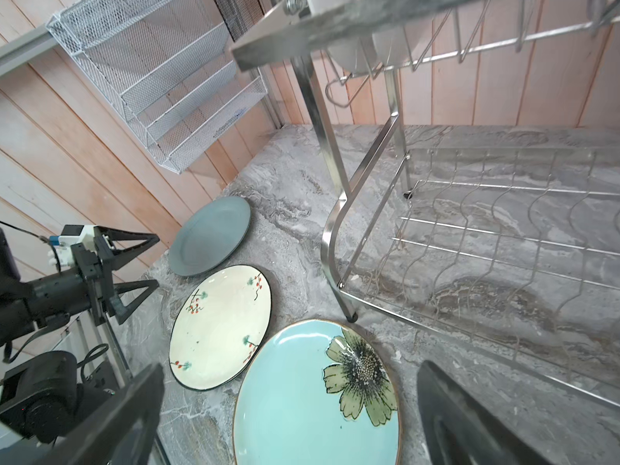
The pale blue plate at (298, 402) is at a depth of 32.6 centimetres.
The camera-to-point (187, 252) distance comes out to 60.5 centimetres.
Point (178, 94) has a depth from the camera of 59.1 centimetres.
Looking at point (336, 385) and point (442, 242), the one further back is point (442, 242).
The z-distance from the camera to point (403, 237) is 42.9 centimetres.
